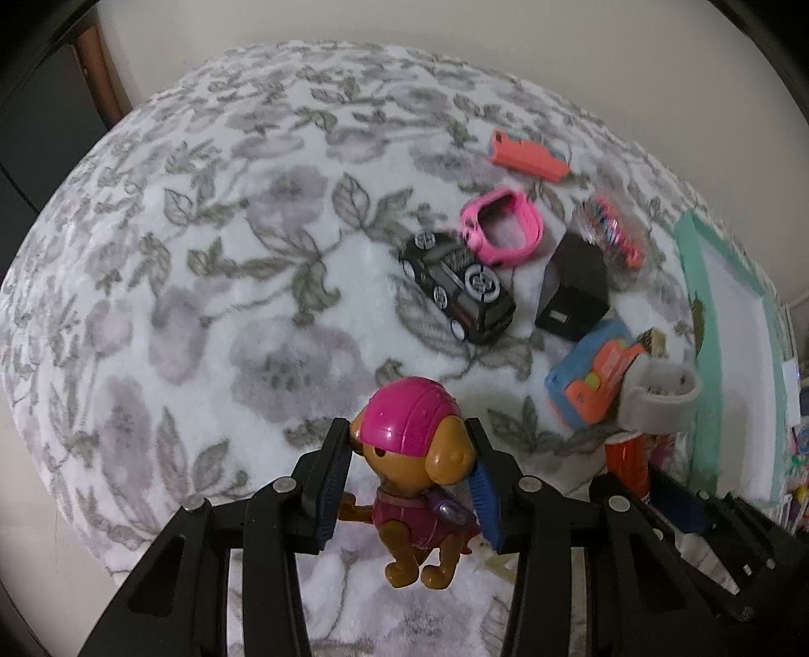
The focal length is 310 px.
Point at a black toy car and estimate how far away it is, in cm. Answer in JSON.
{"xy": [459, 283], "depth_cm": 14.7}
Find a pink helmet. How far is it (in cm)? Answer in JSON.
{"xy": [403, 416], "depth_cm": 9.3}
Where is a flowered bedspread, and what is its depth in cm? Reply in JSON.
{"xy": [209, 293], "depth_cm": 16.1}
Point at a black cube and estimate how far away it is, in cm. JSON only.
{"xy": [574, 299], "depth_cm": 14.1}
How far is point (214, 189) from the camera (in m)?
0.189
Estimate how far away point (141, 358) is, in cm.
14.4
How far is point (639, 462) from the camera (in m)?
0.110
